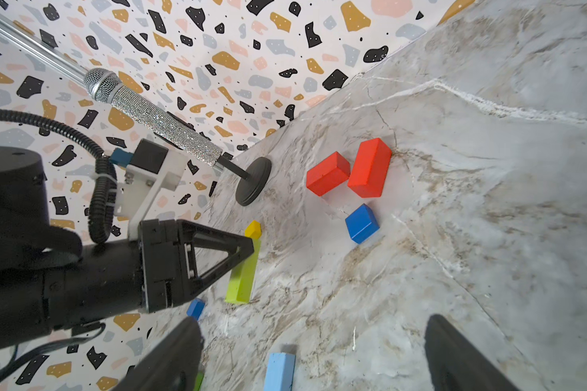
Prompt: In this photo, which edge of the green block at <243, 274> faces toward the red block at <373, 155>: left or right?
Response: right

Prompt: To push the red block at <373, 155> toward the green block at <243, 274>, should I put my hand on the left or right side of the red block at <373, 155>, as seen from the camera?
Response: right

